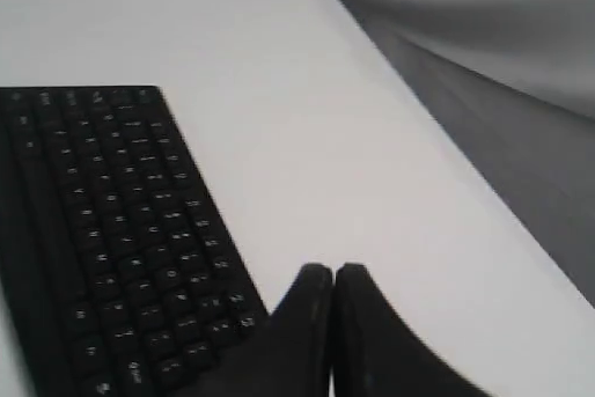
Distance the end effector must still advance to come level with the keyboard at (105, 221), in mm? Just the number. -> 259
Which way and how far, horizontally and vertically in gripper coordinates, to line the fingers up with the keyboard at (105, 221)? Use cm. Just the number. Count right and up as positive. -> [-14.9, -9.4]
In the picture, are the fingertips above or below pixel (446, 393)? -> above
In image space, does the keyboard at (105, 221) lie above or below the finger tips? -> above
